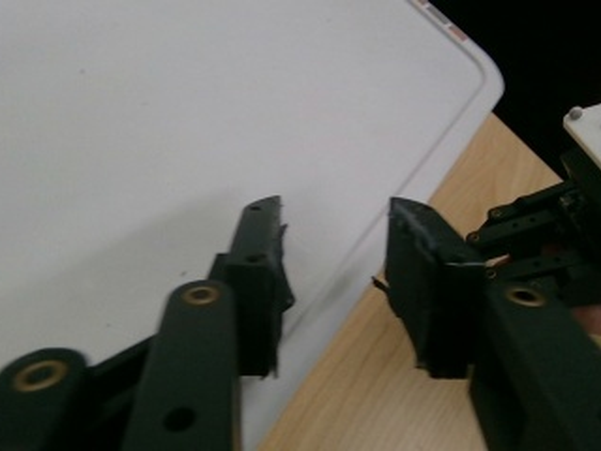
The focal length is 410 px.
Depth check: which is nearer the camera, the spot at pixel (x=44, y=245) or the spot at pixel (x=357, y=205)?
the spot at pixel (x=44, y=245)
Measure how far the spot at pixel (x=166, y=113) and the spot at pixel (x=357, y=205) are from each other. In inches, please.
3 inches
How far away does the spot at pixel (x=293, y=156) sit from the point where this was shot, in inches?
5 inches
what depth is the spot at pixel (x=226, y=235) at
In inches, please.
5 inches
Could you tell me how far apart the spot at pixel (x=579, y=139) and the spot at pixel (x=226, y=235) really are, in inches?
7 inches
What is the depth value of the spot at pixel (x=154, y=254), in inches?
4 inches
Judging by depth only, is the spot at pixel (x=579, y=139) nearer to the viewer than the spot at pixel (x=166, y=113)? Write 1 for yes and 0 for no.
0
